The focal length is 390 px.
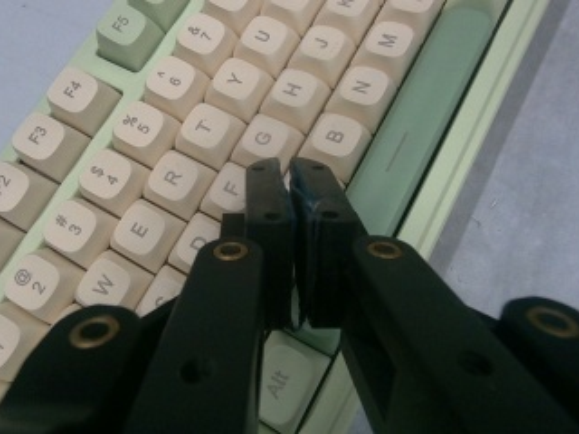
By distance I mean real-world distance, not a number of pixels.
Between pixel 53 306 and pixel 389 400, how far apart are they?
95 mm

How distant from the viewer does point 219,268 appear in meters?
0.072

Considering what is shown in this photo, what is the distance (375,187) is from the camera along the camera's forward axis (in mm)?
113

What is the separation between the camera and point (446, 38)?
0.126 m

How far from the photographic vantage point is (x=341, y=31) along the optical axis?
0.423ft

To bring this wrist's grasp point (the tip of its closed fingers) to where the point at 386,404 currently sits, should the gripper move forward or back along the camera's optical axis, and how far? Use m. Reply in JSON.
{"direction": "back", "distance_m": 0.040}

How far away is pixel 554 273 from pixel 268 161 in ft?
0.315

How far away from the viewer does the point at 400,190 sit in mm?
112

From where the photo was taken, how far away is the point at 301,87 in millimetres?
124

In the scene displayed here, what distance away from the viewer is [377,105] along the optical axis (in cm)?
12.1

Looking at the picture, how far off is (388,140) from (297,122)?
2.8 centimetres

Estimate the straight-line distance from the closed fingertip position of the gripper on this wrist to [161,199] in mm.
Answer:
38

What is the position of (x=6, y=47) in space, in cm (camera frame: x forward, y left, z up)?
(18.6, 14.2, 8.5)

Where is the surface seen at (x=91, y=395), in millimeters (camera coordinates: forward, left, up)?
(49, 26, -23)

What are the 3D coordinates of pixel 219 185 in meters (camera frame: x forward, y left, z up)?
(0.116, 0.021, 0.009)

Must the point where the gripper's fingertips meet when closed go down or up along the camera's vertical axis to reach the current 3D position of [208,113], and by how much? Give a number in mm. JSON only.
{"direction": "up", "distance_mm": 28}

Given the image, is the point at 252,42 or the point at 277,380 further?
the point at 252,42

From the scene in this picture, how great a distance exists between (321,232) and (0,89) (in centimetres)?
18.6

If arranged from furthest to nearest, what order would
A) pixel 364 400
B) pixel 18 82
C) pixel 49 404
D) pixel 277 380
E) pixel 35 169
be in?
pixel 18 82 > pixel 35 169 > pixel 277 380 > pixel 364 400 > pixel 49 404

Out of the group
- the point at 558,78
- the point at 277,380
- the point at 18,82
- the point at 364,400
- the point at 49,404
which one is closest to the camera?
the point at 49,404

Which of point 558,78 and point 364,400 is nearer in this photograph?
point 364,400

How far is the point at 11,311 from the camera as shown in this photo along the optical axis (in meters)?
0.108

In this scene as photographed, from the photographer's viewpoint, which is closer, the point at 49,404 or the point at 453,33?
the point at 49,404

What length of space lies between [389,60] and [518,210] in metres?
0.066

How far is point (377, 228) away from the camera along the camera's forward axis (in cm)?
11.0

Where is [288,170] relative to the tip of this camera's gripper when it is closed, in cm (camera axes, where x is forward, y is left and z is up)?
(1.2, -0.2, 1.0)

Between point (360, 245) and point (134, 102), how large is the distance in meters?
0.088
